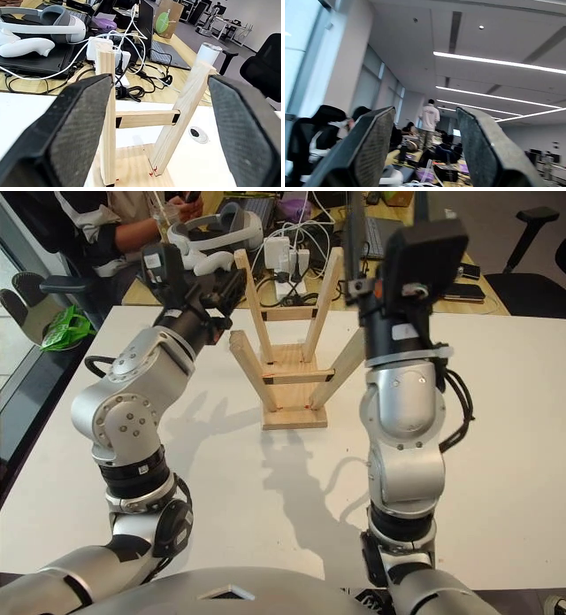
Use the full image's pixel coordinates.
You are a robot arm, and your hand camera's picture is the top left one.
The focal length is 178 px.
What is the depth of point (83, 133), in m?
0.07
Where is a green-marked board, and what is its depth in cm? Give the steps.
Location: (163, 22)
Endpoints: (159, 34), (173, 2)
Size in the image = sqrt((173 - 159)^2 + (34 - 2)^2) = 35 px
Actual size ≈ 25.6 cm
Distance from the camera = focal length * actual size / size in the image = 178 * 25.6 / 35 = 130.2 cm
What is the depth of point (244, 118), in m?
0.06
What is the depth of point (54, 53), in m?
0.57
